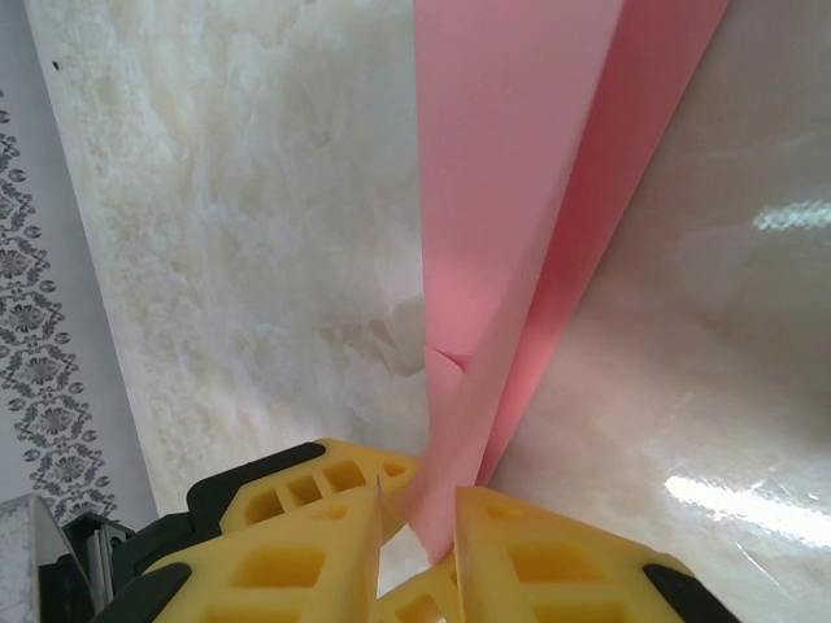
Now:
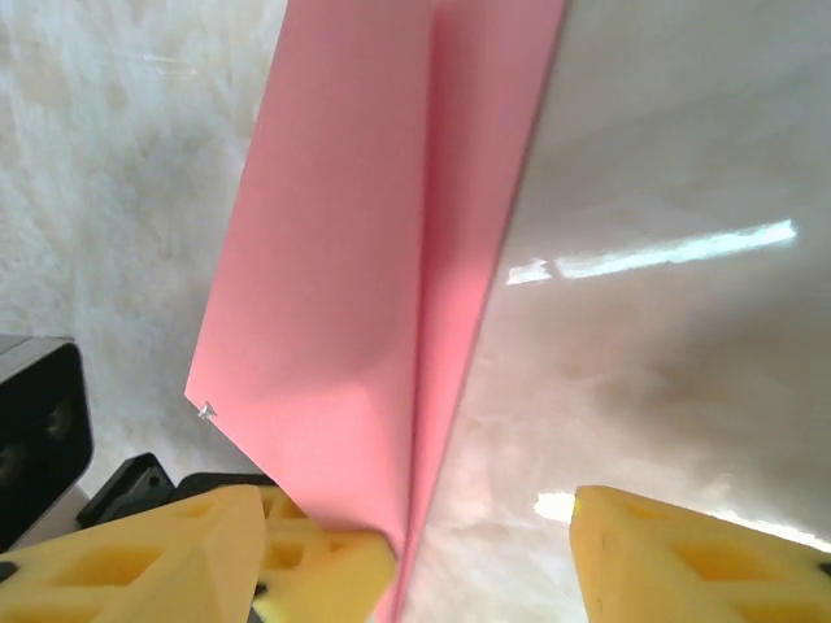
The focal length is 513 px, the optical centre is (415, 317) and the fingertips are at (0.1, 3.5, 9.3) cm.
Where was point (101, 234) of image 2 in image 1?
[236, 110]
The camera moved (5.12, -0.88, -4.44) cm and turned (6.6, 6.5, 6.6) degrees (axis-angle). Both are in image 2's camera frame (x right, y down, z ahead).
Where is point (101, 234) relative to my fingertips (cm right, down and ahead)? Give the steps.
In image 1: (236, 110)
Lens distortion: small
Without the rotation = (236, 110) rotated by (-6.6, -6.5, -6.6) degrees = (156, 193)
Parallax in x = 156 - 101 = 55 px
Pixels from centre = 156 - 415 = -259 px
Depth = (focal length × move right - pixels from centre × move ahead) / parallax = (513 × 5.12 - (-259) × (-4.44)) / 55 = (2626.56 - 1149.96) / 55 = 1476.6 / 55 = 26.8 cm
Right of the camera ≈ -16.6 cm
Down from the camera ≈ -4.4 cm
Offset = (right, down, depth) - fingertips = (-16.6, -4.4, 26.8) - (0.1, 3.5, 9.3) = (-16.7, -7.9, 17.5) cm
Would closing now pinch that exact spot? no
